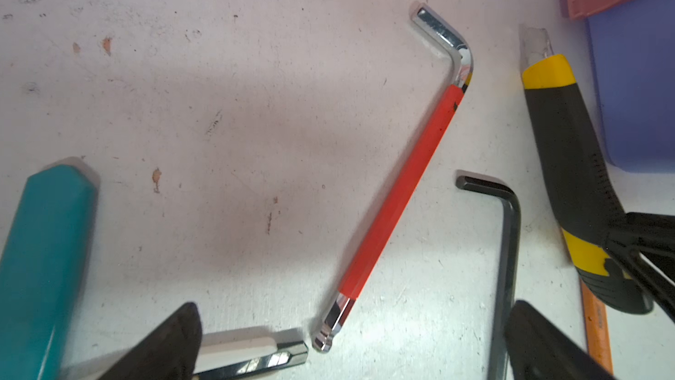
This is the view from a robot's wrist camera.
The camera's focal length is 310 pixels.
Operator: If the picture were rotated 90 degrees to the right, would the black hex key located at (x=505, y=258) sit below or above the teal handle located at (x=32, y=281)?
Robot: Below
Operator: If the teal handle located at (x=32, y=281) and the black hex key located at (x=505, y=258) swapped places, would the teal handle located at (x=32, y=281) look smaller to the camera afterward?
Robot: Yes
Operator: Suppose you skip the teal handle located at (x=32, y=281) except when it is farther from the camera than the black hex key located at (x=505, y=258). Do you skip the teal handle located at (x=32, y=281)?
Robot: Yes
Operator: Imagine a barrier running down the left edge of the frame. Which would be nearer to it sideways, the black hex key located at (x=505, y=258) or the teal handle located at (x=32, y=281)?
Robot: The teal handle
